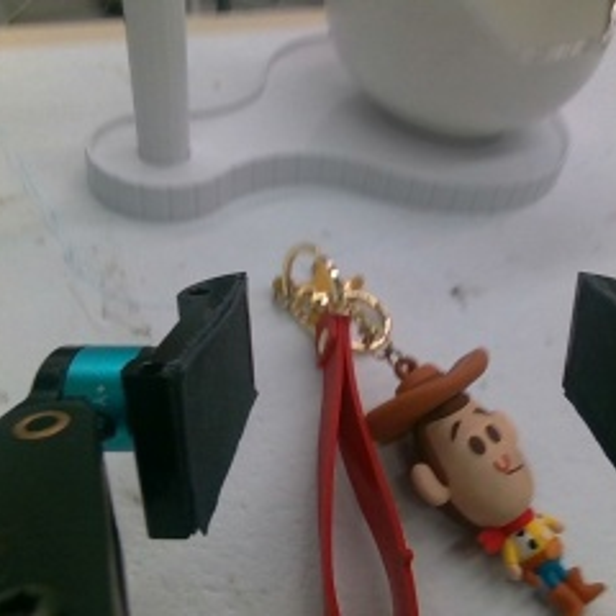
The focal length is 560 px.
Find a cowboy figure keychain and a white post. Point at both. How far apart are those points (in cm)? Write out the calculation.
Cowboy figure keychain: pixel (468, 470), depth ≈ 14.2 cm
White post: pixel (155, 32), depth ≈ 18.9 cm
Offset across the image ≈ 16.7 cm
Depth offset = 18.9 - 14.2 = 4.7 cm
Straight-line distance = √(offset across the image² + depth offset²) = √(16.7² + 4.7²) = 17.3 cm
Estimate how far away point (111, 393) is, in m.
0.077
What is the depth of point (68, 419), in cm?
6.8
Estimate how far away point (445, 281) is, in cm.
22.6
